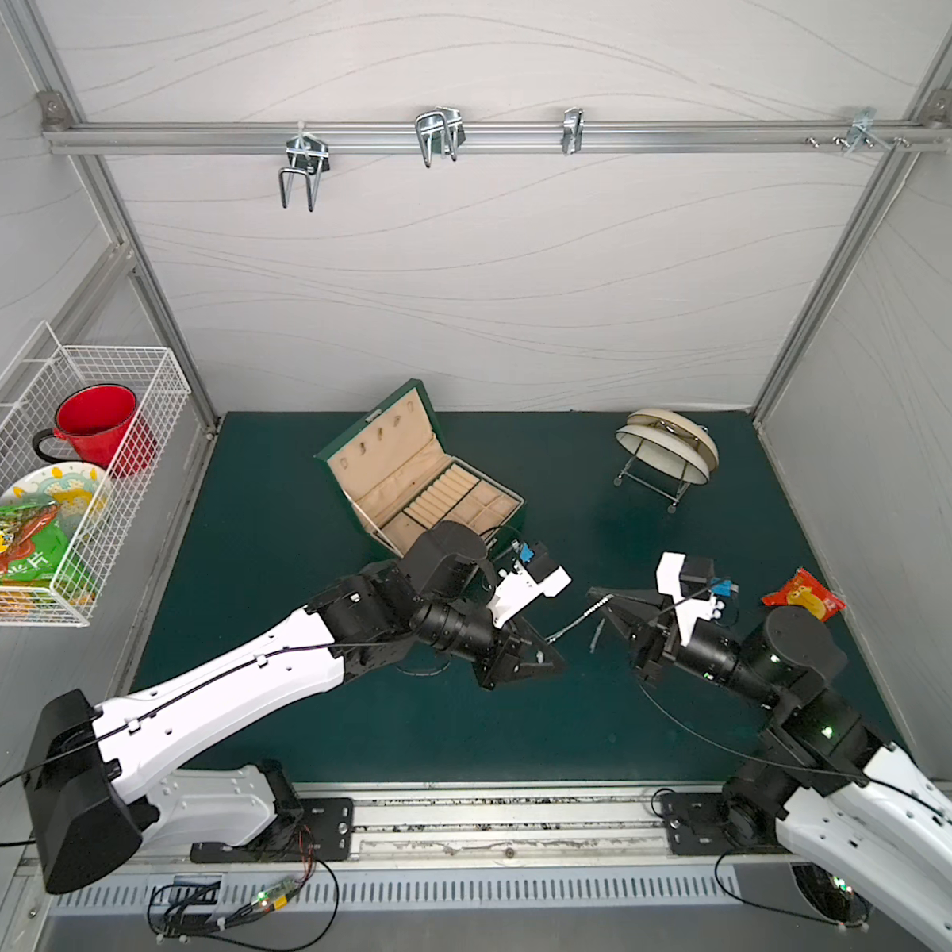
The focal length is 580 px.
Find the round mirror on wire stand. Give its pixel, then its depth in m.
(671, 453), 0.942 m
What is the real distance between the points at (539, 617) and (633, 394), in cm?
74.3
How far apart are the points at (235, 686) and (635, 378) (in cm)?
99.8
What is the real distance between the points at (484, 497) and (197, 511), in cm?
53.6
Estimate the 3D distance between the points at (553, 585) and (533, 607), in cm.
3.1
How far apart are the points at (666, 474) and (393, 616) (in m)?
0.73
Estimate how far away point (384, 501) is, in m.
1.02
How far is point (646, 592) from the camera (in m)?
0.62
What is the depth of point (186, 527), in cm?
105.9
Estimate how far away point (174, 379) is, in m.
0.78
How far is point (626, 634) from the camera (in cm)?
63.5
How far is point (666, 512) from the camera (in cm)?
107.5
